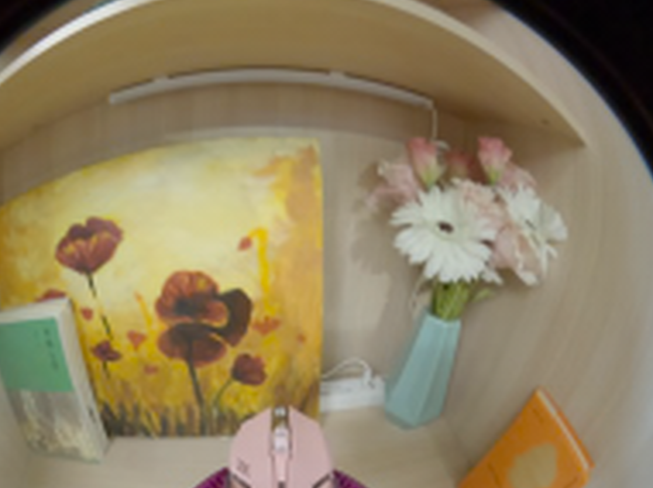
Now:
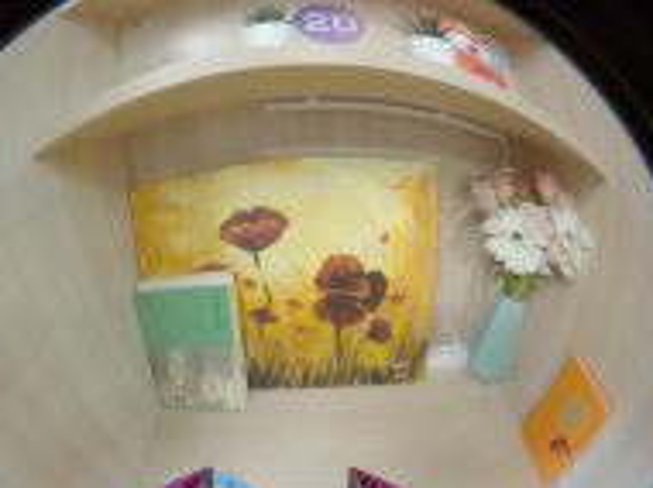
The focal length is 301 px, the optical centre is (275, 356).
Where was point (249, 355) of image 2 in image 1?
[99, 398]
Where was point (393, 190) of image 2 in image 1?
[258, 178]
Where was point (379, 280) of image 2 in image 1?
[240, 301]
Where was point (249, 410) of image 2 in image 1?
[107, 461]
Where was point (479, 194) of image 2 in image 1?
[388, 173]
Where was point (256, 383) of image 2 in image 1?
[113, 430]
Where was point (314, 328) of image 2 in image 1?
[163, 366]
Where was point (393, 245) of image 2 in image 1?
[257, 253]
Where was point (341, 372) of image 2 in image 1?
[206, 421]
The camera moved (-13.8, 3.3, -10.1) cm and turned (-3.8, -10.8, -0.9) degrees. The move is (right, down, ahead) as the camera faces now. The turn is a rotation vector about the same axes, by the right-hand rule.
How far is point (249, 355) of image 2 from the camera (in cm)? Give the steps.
In image 1: (99, 398)
Lens distortion: too large to triangulate
Estimated depth ~ 53.7 cm
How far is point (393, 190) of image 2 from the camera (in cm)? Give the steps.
In image 1: (258, 178)
Lens distortion: too large to triangulate
Estimated depth ~ 37.3 cm
